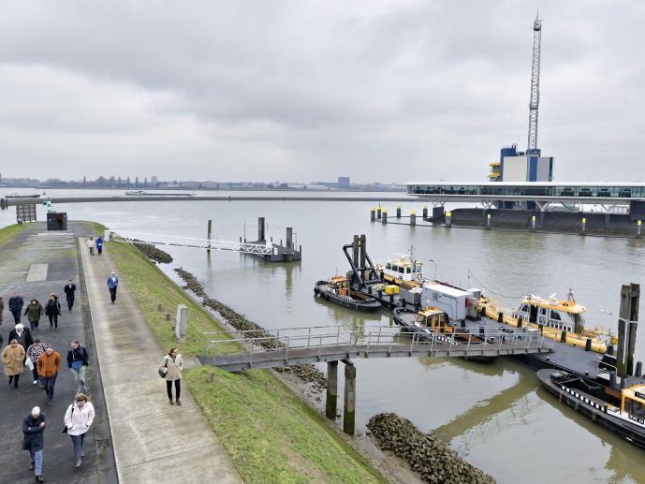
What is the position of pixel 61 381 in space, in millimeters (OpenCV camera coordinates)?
(-8558, 4584, 15201)

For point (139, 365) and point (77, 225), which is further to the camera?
point (77, 225)

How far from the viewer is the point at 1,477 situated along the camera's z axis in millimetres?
10443

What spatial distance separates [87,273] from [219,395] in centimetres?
2366

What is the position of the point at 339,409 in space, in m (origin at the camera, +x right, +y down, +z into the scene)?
(0.79, 7.75, 21.33)

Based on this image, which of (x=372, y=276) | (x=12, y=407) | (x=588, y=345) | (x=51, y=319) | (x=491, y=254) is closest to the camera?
(x=12, y=407)

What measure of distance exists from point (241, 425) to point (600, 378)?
1782 cm

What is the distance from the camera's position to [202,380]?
50.3 feet

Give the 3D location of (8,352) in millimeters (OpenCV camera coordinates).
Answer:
(-9323, 3295, 13800)

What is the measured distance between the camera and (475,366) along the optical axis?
27.6 meters

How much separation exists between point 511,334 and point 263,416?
55.7 feet

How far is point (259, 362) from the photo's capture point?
59.5 feet

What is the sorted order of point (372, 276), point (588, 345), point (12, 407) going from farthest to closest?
point (372, 276), point (588, 345), point (12, 407)

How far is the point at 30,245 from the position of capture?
48.8 meters

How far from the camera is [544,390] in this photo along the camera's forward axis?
24.2m

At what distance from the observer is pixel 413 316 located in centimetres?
3318

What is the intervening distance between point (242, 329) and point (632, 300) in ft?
74.9

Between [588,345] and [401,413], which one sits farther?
[588,345]

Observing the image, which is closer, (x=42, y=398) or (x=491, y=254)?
(x=42, y=398)

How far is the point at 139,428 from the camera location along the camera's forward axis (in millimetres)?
12352

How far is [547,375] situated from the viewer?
23.7 m

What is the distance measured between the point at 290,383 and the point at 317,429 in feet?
22.8

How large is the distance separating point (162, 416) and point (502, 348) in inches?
734
